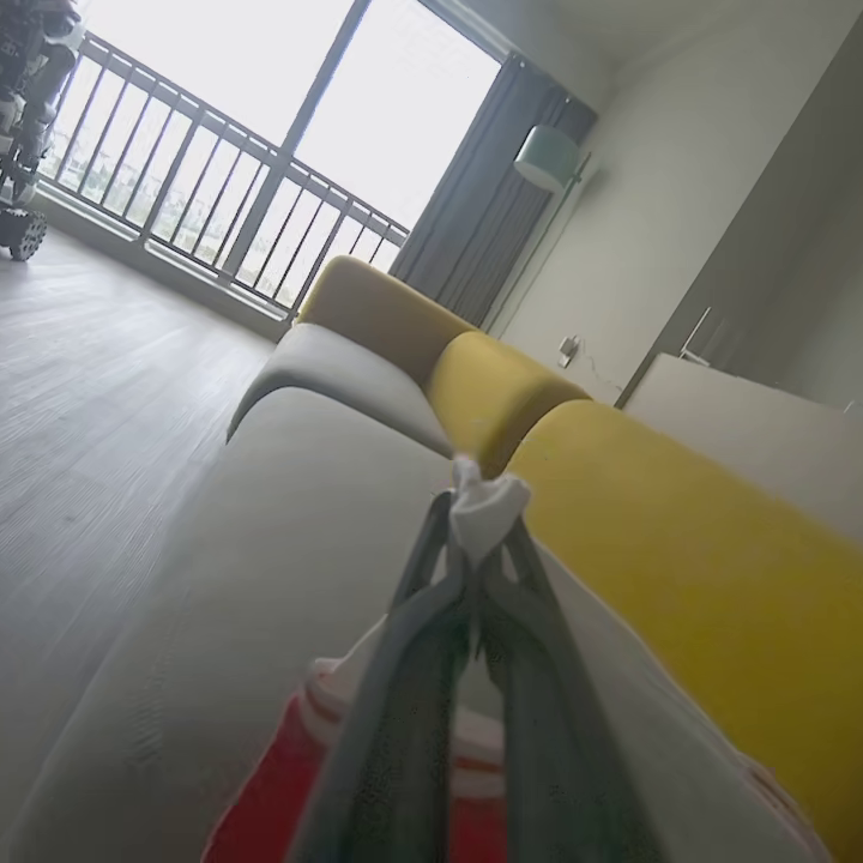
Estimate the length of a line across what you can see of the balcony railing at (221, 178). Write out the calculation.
True size ≈ 81.2 cm
Opposite edges: (176, 255), (250, 131)
Size in pixels = √((250 - 176)² + (255 - 131)²) = 144 px
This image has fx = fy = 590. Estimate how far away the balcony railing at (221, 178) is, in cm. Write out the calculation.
Depth = focal length · true size / size in pixels = 590 · 81.2 / 144 = 332.7 cm
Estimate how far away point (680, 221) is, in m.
1.982
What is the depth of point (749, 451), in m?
1.276
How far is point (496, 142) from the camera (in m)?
3.346
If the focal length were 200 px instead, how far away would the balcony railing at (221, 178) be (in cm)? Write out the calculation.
Depth = focal length · true size / size in pixels = 200 · 81.2 / 144 = 112.8 cm
